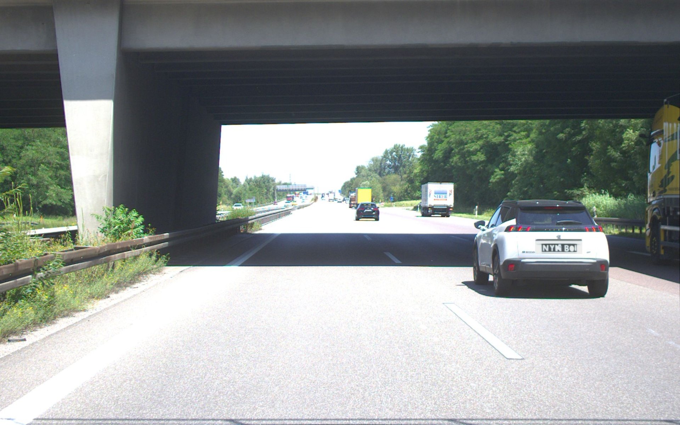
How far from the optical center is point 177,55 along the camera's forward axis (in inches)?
1151

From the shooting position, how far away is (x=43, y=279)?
14.6m

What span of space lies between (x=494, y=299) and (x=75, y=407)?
1086 centimetres

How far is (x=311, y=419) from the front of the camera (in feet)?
28.0

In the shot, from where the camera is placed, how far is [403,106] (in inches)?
1834

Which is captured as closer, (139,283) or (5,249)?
(5,249)

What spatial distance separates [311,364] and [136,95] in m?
17.2

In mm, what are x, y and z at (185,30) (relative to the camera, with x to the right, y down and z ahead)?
(-3331, -3870, 26547)

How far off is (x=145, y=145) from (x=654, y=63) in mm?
13822

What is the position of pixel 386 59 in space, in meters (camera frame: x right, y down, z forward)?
(1.20, -3.63, 29.82)

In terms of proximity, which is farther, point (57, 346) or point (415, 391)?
point (57, 346)

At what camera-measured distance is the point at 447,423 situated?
8324mm

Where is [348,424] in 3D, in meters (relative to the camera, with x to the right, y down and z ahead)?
(0.07, 1.45, 8.23)

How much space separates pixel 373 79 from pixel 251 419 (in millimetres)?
29674

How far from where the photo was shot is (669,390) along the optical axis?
9936 millimetres

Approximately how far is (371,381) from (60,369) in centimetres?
280

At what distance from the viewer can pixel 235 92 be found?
4070cm

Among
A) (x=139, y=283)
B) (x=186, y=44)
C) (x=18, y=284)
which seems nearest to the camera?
(x=18, y=284)

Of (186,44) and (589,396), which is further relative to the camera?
(186,44)

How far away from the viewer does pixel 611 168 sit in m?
79.4

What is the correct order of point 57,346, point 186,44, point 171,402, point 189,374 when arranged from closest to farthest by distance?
1. point 171,402
2. point 189,374
3. point 57,346
4. point 186,44

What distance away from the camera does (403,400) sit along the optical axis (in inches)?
364

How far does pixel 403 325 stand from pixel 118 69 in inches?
521
